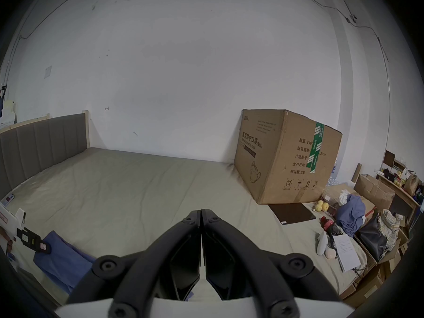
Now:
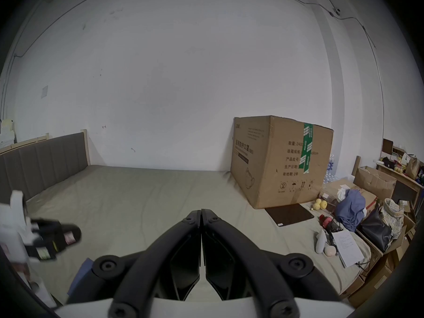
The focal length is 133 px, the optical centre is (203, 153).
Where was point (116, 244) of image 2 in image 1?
[113, 233]
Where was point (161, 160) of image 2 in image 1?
[163, 147]
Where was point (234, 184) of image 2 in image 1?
[237, 177]
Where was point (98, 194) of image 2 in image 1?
[96, 177]
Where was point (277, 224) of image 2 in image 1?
[281, 221]
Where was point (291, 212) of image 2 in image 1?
[294, 211]
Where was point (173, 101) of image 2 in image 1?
[181, 86]
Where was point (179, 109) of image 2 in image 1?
[187, 95]
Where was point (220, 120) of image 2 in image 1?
[228, 111]
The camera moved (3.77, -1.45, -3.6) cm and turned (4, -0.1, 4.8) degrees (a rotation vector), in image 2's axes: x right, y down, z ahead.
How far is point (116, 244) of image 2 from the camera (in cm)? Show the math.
Same point in image 1: (113, 233)
Lens distortion: too large to triangulate
Estimated depth ~ 35.5 cm
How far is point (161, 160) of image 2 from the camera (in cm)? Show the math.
Same point in image 1: (163, 147)
Lens distortion: small
Without the rotation = (163, 147) rotated by (-4, 0.1, -4.8) degrees = (163, 160)
Shift in x = 163 - 161 = 2 px, too small to triangulate
Estimated depth ~ 118.6 cm
